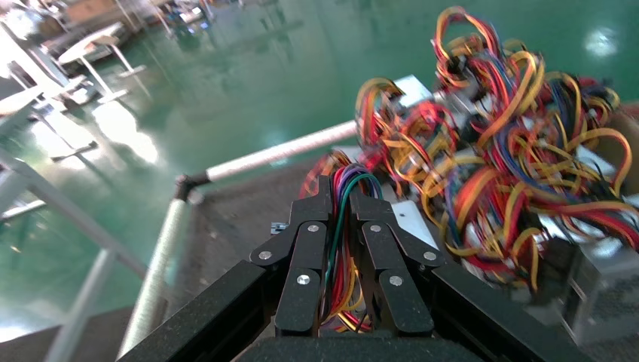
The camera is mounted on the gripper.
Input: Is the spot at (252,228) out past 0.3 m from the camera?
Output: yes
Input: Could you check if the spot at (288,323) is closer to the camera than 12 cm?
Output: yes
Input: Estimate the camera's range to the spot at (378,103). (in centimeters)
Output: Maybe 51.9 cm.
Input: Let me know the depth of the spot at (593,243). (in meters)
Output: 0.297 m.
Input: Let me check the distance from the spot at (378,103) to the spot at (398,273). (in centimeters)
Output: approx 45.5 cm
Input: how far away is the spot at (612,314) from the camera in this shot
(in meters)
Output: Somewhere near 0.331 m.
